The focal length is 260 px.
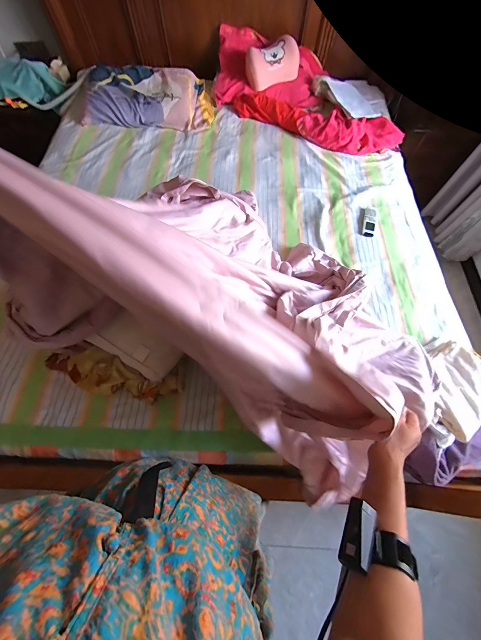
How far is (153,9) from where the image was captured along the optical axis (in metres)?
1.364

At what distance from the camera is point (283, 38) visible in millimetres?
1306

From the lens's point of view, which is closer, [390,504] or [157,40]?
[390,504]

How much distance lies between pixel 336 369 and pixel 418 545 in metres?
1.492

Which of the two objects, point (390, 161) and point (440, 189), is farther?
point (440, 189)

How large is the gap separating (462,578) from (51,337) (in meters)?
1.888

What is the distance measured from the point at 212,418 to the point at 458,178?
2007 millimetres

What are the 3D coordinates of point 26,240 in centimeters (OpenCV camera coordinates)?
(-35.9, -13.4, 42.9)

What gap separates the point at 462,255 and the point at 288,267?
1507mm

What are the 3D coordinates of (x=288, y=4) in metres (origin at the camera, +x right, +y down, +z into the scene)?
(0.238, -1.578, 1.276)

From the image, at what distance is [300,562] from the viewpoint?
1067mm

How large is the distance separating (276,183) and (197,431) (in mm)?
1083

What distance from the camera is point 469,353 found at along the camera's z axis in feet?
2.540

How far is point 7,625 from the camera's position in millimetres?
143

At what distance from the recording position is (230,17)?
1.317 meters

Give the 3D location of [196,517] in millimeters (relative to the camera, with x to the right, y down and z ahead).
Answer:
(-55, 250, 322)

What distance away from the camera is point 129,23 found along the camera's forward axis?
4.554 feet

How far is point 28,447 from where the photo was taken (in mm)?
713

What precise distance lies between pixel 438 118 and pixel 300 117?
797 millimetres

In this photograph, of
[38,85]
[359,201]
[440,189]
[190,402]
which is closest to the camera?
[190,402]

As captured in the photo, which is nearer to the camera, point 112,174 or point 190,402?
point 190,402

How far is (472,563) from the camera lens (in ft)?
3.700

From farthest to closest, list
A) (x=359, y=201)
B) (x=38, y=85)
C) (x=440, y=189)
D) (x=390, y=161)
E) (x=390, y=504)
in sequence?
(x=440, y=189) → (x=38, y=85) → (x=390, y=161) → (x=359, y=201) → (x=390, y=504)
